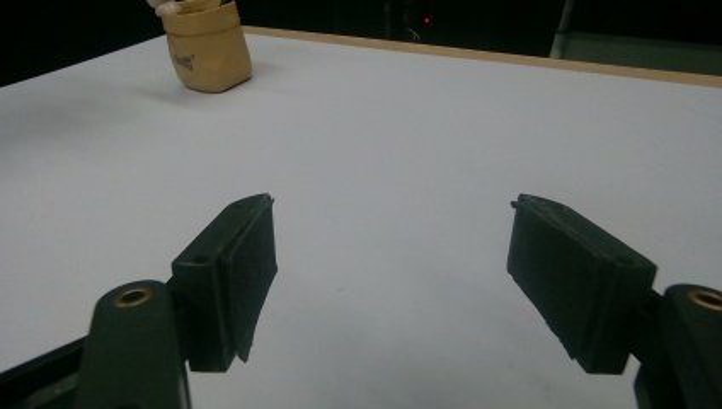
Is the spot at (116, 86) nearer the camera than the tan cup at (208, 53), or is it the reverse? The tan cup at (208, 53).
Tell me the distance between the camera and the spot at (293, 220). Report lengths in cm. 21.7 cm.
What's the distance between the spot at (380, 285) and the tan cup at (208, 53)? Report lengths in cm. 30.7 cm.
